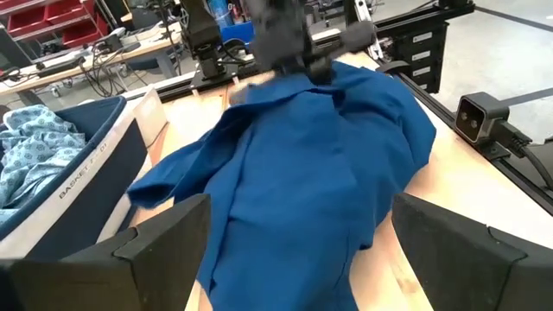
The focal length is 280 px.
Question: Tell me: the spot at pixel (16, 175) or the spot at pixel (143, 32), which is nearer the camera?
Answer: the spot at pixel (16, 175)

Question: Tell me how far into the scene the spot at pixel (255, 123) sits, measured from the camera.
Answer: 231 millimeters

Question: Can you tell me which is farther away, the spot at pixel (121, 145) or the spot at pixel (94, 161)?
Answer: the spot at pixel (121, 145)

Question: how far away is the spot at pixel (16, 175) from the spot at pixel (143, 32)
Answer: 2083 millimeters

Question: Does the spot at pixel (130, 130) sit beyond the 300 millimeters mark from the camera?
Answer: yes

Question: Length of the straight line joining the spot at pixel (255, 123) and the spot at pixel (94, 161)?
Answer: 219 millimeters

